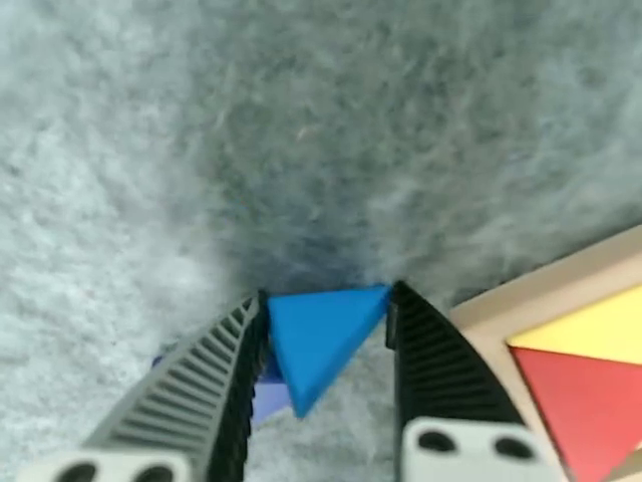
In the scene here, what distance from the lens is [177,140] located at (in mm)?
99

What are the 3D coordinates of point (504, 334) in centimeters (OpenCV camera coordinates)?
(5.1, 2.6, 12.0)

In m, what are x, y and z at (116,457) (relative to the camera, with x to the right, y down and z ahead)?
(-0.030, 0.035, 0.072)

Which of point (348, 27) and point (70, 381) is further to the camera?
point (70, 381)

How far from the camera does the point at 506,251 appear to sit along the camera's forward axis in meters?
0.12

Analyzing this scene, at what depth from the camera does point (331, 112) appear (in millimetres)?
94

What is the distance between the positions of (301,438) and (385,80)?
0.399 ft

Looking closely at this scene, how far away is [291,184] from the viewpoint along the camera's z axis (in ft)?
0.34

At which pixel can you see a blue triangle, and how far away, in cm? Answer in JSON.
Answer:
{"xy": [318, 336], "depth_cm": 10.9}

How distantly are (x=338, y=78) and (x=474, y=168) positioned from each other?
1.45 inches

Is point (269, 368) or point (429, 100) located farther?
point (269, 368)

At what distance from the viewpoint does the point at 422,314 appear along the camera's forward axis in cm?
10.8

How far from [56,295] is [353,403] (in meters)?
0.09

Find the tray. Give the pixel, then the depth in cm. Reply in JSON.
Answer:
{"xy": [531, 300], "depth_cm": 11.5}

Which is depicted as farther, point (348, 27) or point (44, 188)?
point (44, 188)

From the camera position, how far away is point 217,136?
9.8 centimetres

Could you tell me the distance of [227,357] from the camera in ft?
0.32

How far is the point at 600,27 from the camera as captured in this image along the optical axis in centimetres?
8.9

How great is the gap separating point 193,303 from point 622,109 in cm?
11.2
